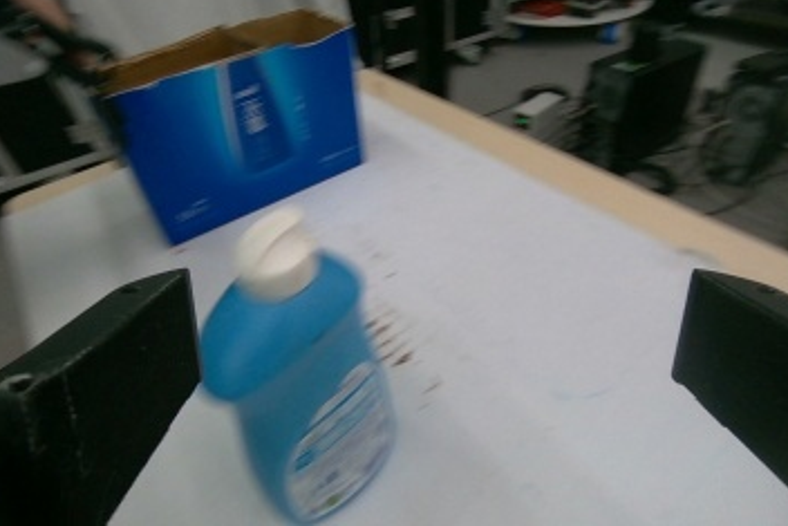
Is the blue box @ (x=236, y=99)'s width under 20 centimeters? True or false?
false
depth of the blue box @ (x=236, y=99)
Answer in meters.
Maybe 0.462 meters.
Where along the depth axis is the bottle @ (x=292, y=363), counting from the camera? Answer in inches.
Looks like 7.8 inches.
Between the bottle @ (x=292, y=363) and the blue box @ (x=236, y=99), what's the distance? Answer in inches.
~13.6 inches
